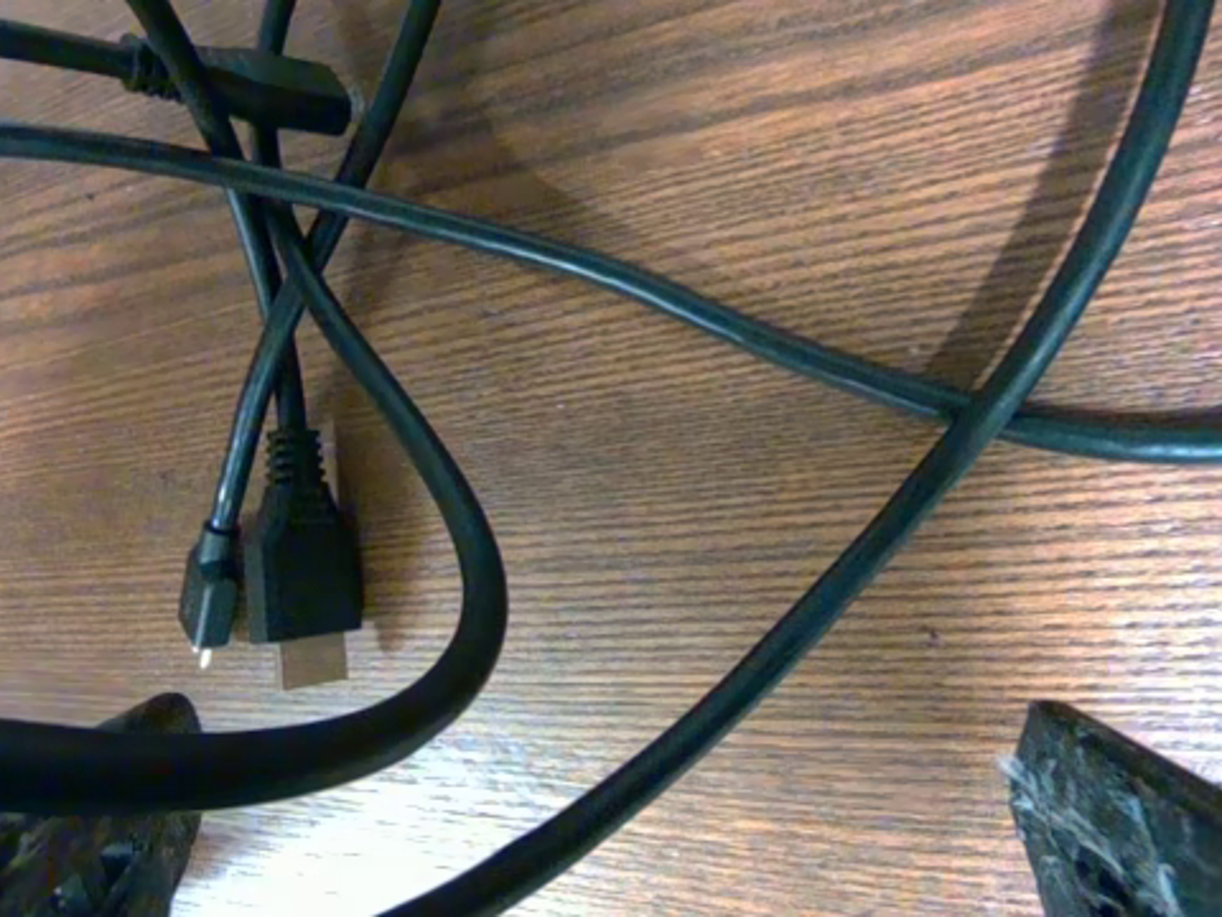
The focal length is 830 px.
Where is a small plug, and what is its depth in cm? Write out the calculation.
Pixel: (304, 576)
Edges: (292, 430), (307, 636)
Size in pixels = √((307 − 292)² + (636 − 430)²) = 207 px
Physical size ≈ 4.2 cm
Depth = focal length × physical size ÷ size in pixels = 830 × 4.2 ÷ 207 = 16.8 cm
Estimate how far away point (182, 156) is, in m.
0.15
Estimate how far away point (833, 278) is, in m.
0.14
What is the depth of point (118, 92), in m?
0.21
